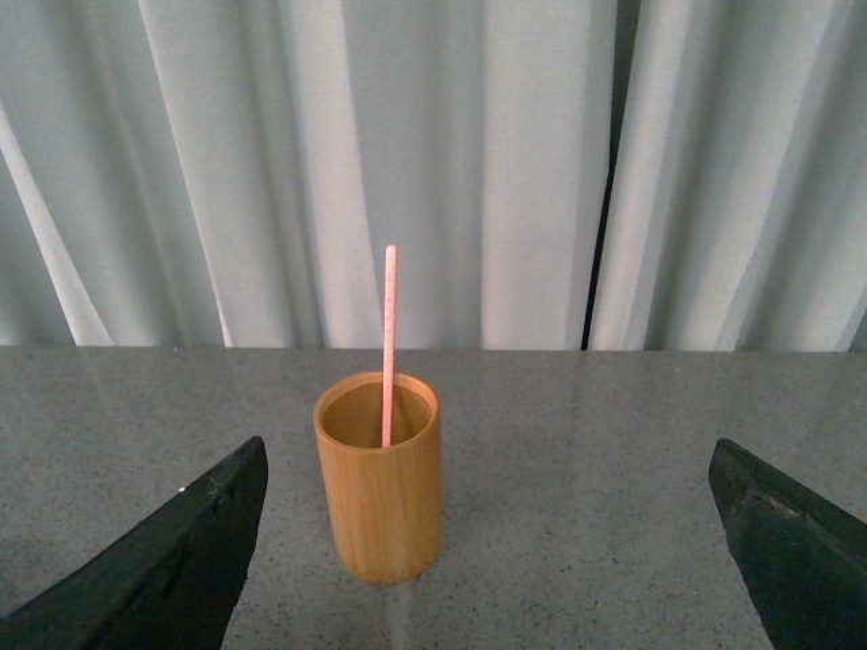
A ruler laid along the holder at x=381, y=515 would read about 14.6 centimetres.
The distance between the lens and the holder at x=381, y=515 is 34.0 centimetres.
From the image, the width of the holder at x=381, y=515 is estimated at 7.5 centimetres.
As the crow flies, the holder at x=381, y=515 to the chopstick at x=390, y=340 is 11.4 centimetres.
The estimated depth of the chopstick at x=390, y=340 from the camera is 37.0 centimetres.
